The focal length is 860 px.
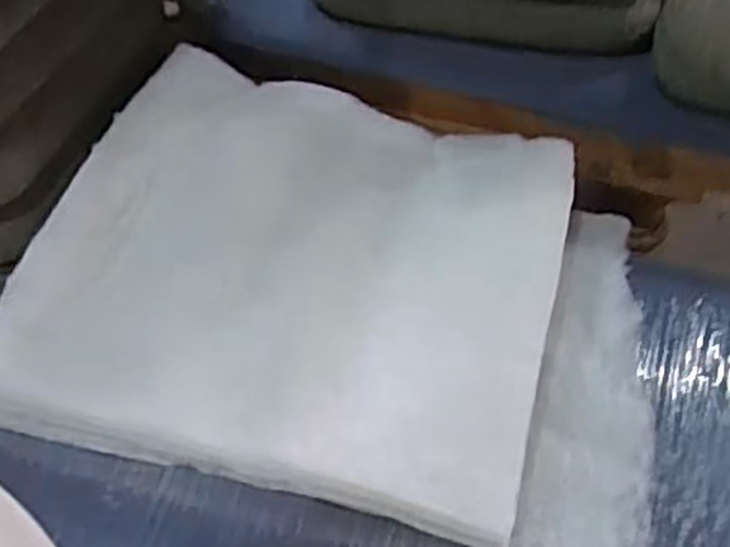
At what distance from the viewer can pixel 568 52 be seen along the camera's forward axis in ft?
3.452

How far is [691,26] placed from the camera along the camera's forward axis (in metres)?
1.004

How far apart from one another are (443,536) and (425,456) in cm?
7.5

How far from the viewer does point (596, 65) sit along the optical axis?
3.449 ft

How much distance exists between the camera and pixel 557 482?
2.734ft

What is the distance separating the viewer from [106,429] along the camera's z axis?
858 mm

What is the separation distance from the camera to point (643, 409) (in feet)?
2.805

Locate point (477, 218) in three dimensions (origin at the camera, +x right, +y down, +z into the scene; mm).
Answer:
(126, -60, 962)

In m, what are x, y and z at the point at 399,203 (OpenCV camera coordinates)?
(0.040, -0.076, 0.980)

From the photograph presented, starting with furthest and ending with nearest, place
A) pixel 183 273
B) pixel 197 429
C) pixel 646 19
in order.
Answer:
pixel 646 19 > pixel 183 273 > pixel 197 429

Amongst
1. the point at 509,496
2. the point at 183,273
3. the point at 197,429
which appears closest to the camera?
the point at 509,496

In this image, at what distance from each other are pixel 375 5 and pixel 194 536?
2.210 feet

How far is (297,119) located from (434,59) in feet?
0.654

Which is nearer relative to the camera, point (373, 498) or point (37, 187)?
point (373, 498)

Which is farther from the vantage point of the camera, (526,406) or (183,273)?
(183,273)

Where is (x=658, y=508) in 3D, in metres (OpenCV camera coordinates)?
(0.286, 0.229, 0.798)

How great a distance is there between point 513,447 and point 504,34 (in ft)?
1.742

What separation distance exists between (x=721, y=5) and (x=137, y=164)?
27.43 inches

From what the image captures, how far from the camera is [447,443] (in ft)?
2.605

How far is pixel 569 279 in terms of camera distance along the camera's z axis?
3.238 feet

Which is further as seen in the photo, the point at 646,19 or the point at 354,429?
the point at 646,19

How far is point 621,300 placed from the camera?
97.2cm

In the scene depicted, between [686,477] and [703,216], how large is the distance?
124.2 cm
